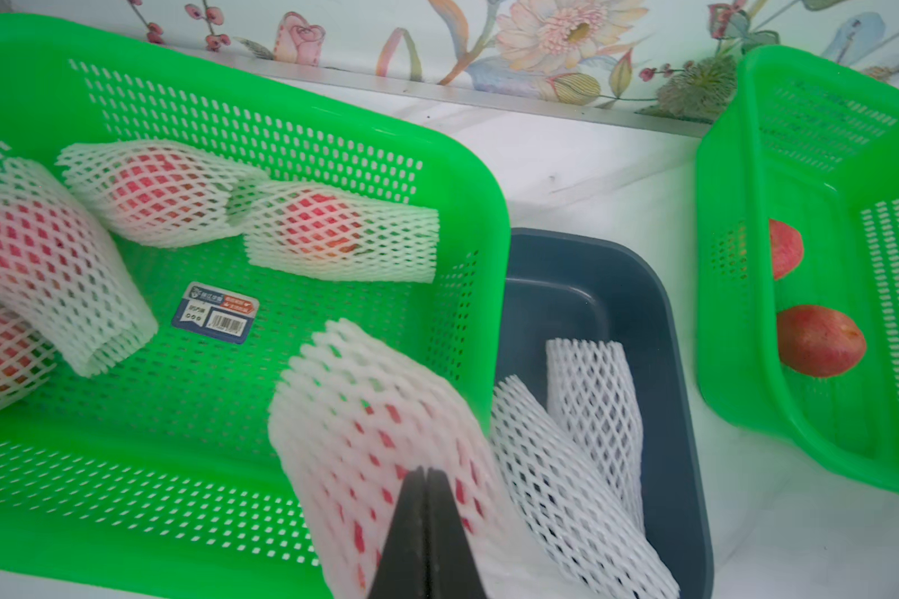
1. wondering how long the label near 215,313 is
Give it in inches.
2.1 in
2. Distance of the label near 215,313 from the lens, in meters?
0.283 m
